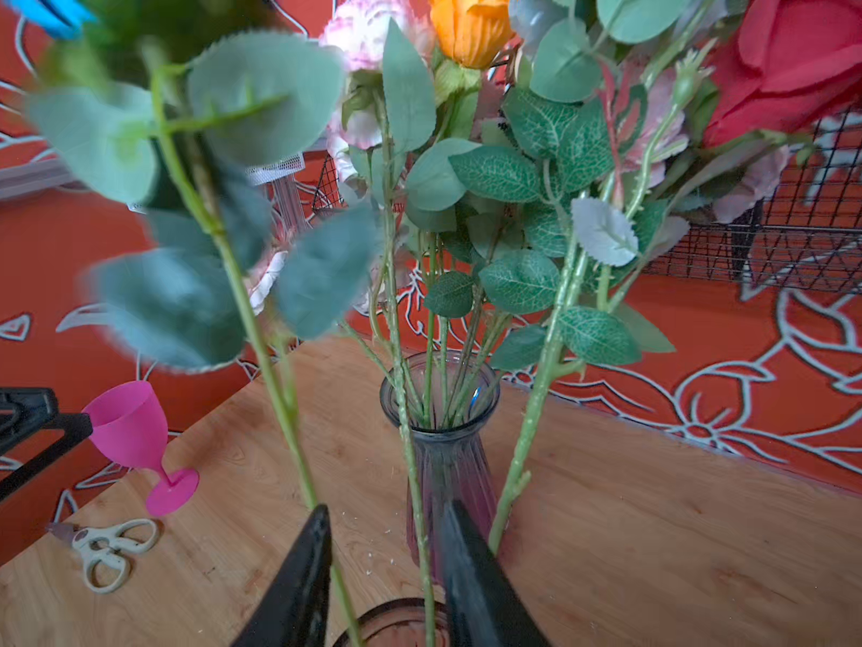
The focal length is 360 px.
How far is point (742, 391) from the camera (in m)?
0.43
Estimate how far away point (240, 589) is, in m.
0.41
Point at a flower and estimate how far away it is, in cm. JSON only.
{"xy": [359, 25], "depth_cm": 18.1}
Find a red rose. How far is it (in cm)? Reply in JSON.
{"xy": [807, 52], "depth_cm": 12.4}
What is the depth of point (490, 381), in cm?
29.8
